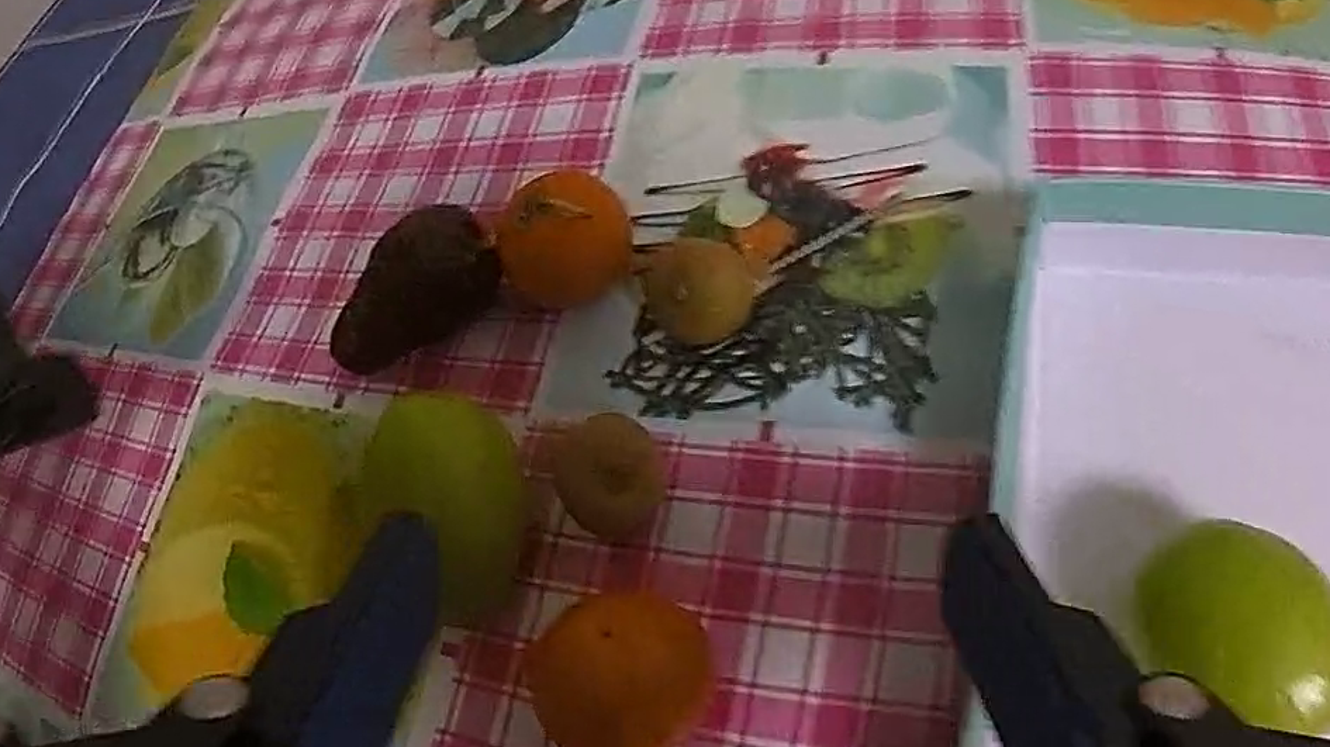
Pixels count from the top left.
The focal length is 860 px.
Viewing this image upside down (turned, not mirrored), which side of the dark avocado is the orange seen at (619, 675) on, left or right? left
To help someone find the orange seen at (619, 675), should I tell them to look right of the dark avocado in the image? yes
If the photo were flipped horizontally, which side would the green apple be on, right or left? right
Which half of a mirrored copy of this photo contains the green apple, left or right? right
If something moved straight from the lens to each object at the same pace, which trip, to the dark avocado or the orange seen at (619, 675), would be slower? the dark avocado
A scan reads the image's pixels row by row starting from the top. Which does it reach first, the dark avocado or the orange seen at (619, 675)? the dark avocado
